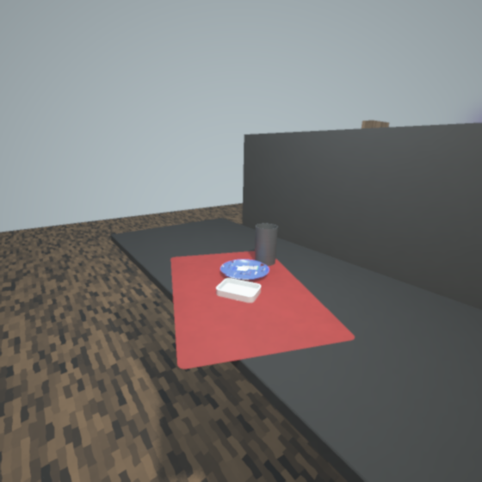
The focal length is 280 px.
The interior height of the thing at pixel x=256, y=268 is 1.3 cm.
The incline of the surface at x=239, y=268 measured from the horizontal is 2°.
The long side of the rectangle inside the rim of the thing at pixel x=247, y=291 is 10.0 cm.
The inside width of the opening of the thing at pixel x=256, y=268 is 14.8 cm.
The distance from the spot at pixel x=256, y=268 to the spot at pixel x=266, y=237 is 10.4 cm.
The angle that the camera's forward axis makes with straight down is 72°.
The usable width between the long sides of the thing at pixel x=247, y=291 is 6.9 cm.
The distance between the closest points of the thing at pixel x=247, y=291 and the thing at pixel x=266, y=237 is 16.4 cm.
